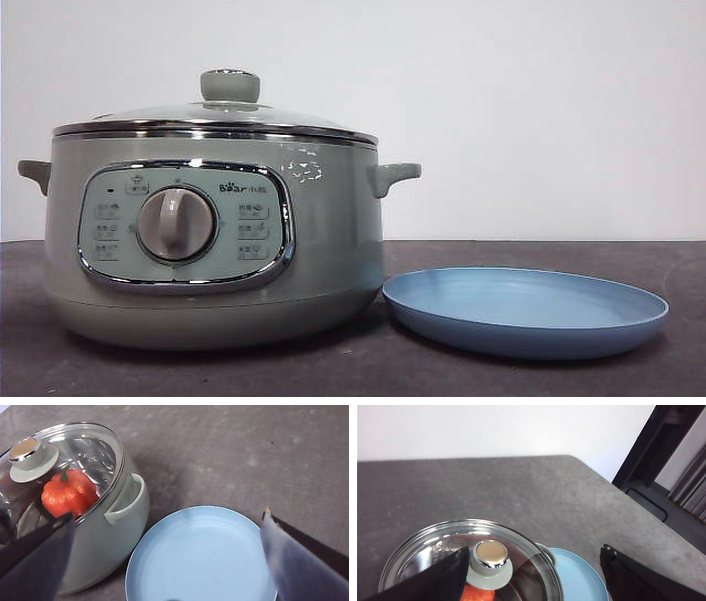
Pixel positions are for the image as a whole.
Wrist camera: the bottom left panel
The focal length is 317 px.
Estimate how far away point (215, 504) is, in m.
0.51
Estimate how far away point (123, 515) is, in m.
0.39
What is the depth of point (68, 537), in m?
0.12
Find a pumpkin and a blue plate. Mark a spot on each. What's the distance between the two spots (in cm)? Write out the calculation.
Pumpkin: pixel (69, 492), depth ≈ 47.0 cm
Blue plate: pixel (200, 569), depth ≈ 43.2 cm
Difference in the image plane ≈ 21.4 cm
Depth difference = 47.0 - 43.2 = 3.8 cm
Distance = √(difference in the image plane² + depth difference²) = √(21.4² + 3.8²) = 21.7 cm
